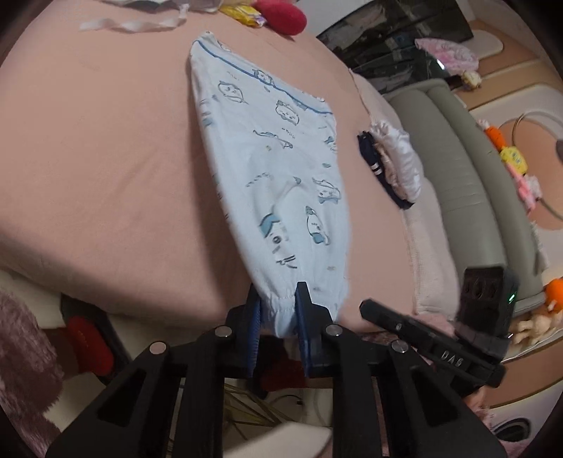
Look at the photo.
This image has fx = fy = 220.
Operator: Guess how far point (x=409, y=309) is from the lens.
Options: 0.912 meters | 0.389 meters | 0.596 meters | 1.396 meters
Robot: 0.389 meters
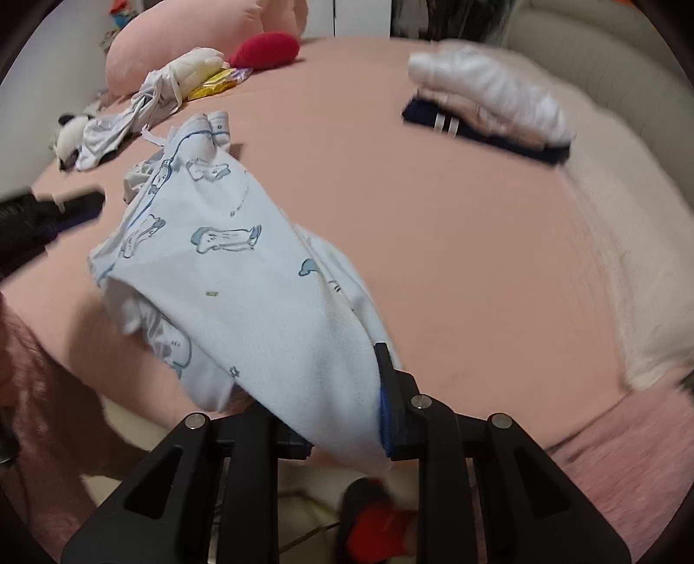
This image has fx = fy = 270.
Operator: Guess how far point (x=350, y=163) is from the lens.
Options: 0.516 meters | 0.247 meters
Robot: 0.247 meters
